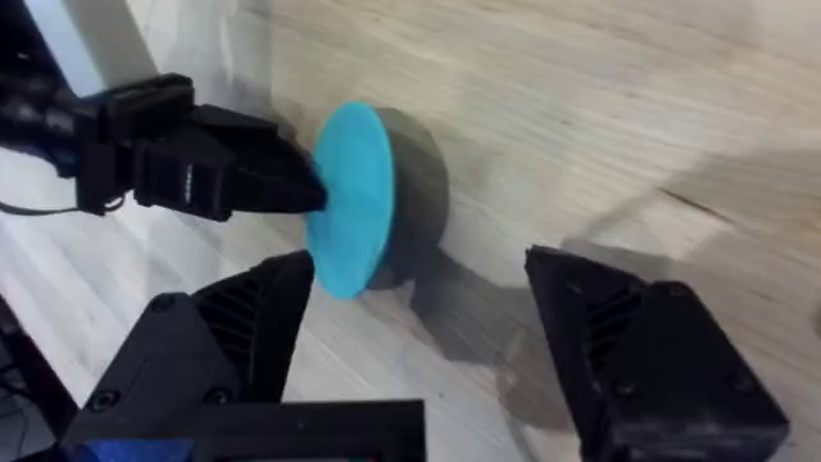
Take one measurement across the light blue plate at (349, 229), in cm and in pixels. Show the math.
Actual size ~ 11.3 cm
Opposite edges: (340, 297), (363, 105)
Size in the image = sqrt((363 - 340)**2 + (297 - 105)**2) = 193 px
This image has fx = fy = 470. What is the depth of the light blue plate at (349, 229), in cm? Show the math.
Distance = focal length * actual size / size in the image = 470 * 11.3 / 193 = 27.5 cm
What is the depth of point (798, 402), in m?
0.189
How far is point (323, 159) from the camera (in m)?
0.306
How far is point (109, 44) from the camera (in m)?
0.258
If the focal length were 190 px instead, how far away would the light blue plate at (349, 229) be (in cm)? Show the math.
Distance = focal length * actual size / size in the image = 190 * 11.3 / 193 = 11.1 cm
